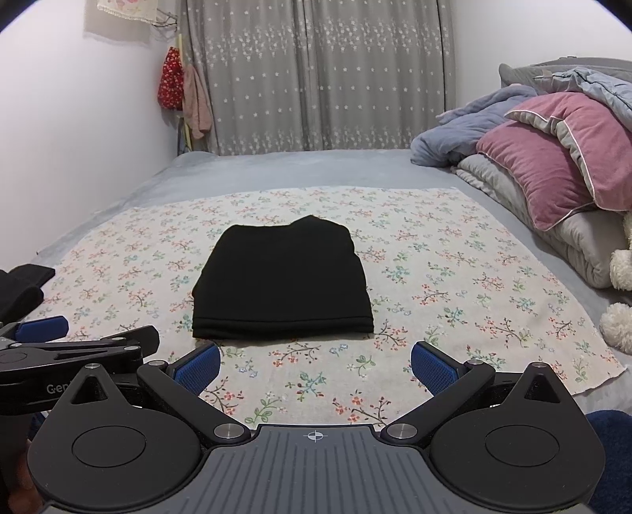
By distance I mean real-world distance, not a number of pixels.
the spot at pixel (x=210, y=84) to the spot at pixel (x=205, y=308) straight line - 258.0cm
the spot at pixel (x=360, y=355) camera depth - 32.1cm
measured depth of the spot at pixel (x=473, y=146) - 89.6cm
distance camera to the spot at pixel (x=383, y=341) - 33.9cm
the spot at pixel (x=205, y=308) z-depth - 36.8cm
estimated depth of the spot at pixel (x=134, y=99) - 175.3cm
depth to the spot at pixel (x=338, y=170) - 110.9cm
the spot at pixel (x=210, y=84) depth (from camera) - 208.9cm
